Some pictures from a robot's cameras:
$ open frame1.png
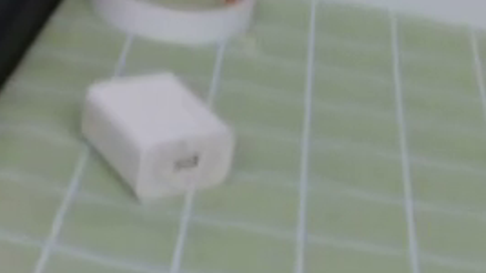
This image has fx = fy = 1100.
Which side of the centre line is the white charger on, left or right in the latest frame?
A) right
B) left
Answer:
B
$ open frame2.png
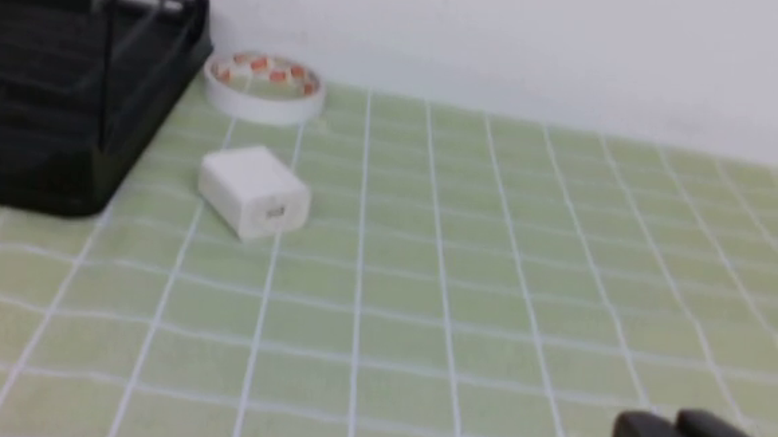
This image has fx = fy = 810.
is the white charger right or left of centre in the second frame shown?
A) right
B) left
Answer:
B
